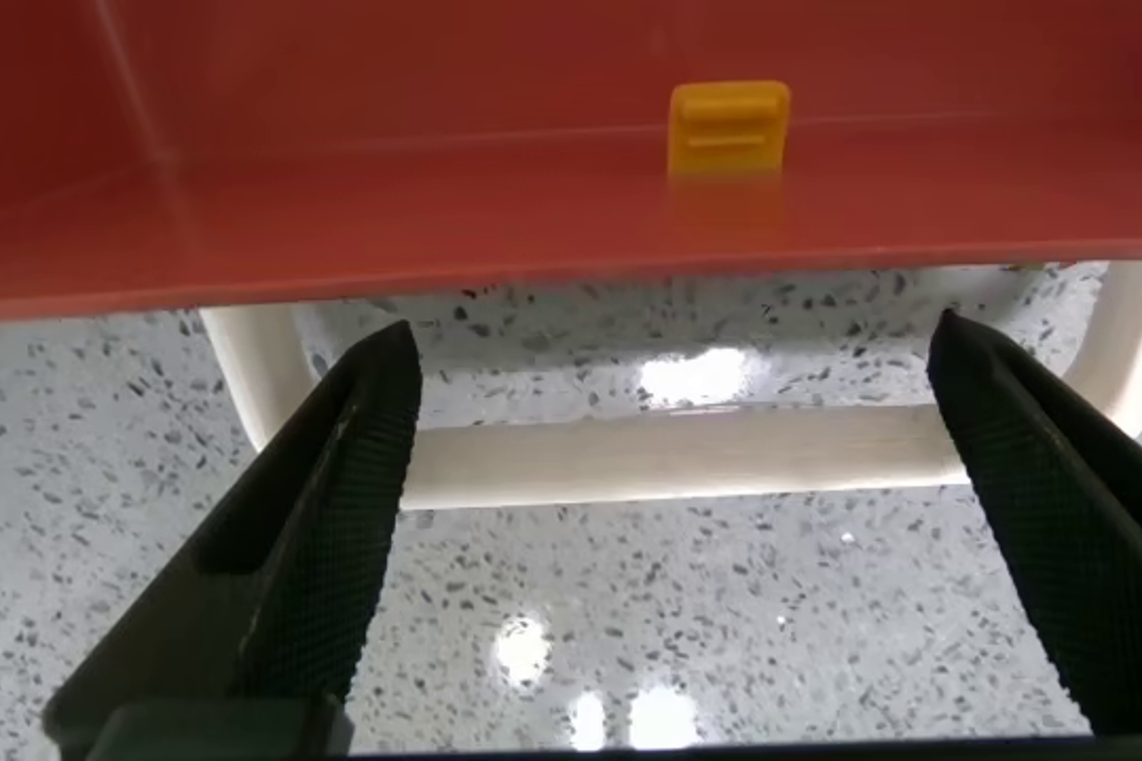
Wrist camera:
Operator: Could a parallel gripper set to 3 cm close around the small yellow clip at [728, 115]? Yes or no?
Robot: Yes
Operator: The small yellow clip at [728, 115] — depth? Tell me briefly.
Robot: The camera is 9.4 cm from the small yellow clip at [728, 115].
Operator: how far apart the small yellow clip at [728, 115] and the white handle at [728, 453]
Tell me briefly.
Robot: roughly 5.5 cm
